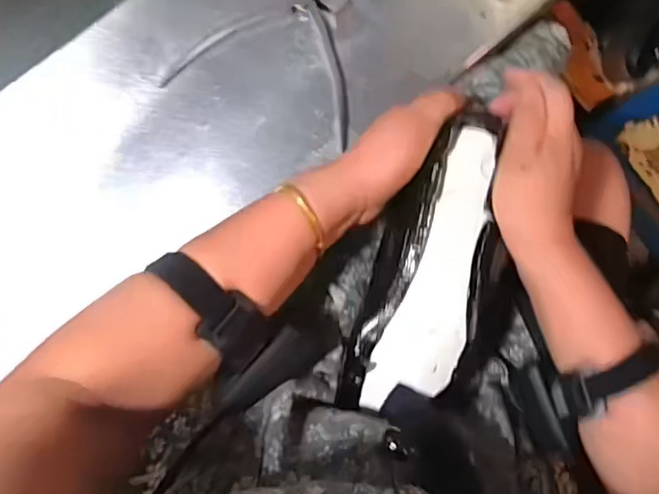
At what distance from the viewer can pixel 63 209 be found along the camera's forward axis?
526 mm

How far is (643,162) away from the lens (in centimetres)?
98.9

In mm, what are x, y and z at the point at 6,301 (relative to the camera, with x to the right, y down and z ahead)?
(-260, 46, 531)

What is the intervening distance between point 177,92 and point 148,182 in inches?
3.21

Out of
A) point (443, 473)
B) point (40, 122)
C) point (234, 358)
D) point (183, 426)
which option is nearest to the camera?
point (443, 473)

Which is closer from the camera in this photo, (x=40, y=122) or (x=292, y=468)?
(x=292, y=468)

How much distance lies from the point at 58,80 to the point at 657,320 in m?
1.22

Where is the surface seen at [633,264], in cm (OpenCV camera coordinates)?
(70.8, 4.0, 124.6)

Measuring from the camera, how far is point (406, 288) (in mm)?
411

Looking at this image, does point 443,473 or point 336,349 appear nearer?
point 443,473

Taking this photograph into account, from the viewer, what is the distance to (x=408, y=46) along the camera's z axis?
538 mm

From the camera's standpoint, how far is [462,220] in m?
0.41

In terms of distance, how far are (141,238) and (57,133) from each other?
4.09 inches

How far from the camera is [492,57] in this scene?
0.53 meters

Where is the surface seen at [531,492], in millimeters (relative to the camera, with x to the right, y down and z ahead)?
(138, 167, 369)

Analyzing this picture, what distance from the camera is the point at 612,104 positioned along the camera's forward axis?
1.04 m

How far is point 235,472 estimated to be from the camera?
37.1 centimetres

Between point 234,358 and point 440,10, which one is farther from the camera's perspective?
point 440,10

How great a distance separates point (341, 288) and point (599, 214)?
0.876 ft

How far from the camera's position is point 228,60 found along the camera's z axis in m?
0.54

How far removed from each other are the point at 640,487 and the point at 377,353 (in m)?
0.20

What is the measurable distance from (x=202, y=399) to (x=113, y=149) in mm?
229

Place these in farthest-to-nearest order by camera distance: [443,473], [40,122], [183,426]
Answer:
[40,122] → [183,426] → [443,473]
